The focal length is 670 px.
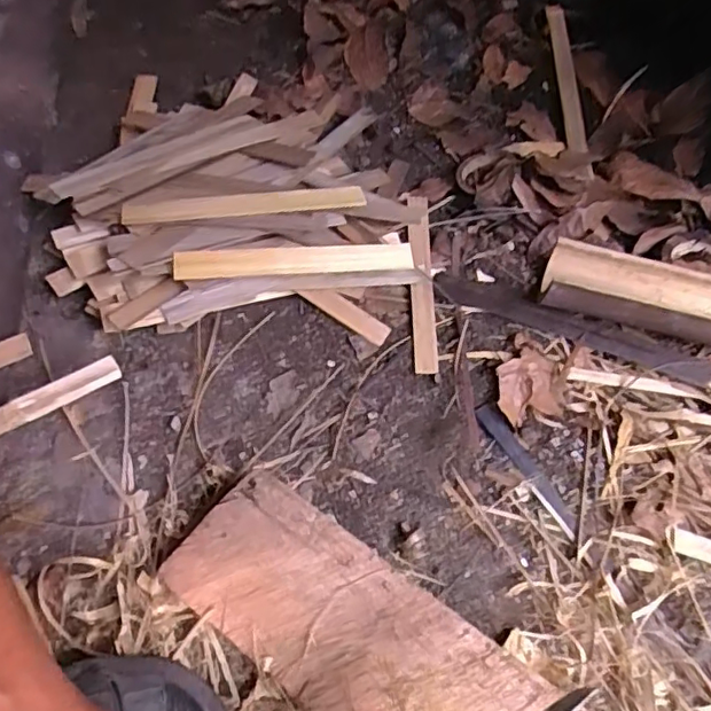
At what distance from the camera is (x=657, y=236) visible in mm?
707

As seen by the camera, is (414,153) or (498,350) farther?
(414,153)

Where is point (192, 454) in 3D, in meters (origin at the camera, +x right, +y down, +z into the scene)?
(-0.151, 0.092, 0.614)

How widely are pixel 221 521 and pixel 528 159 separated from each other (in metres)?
0.518

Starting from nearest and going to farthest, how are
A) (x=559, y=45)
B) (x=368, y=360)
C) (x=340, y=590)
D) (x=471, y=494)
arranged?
(x=340, y=590), (x=471, y=494), (x=368, y=360), (x=559, y=45)

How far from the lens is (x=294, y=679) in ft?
1.657

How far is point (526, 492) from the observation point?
0.584 metres

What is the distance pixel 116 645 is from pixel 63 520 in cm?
12.5

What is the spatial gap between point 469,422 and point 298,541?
196 mm

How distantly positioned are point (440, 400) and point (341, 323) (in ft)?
0.422

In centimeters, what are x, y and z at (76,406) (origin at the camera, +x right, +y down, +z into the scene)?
(-26.4, 4.8, 63.0)

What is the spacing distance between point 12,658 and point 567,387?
500 mm

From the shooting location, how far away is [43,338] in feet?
2.190

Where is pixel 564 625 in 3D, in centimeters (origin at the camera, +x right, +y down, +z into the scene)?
(16.5, 21.3, 52.6)

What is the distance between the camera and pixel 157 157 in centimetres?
67.4

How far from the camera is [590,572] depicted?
1.816 ft

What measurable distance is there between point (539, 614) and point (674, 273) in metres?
0.360

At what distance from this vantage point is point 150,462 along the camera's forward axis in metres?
0.615

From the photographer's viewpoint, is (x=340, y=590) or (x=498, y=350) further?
(x=498, y=350)

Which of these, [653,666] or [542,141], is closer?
[653,666]

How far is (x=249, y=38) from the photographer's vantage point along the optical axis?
944 mm

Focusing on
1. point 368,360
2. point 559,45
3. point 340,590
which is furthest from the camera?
point 559,45

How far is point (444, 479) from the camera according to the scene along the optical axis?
1.962ft
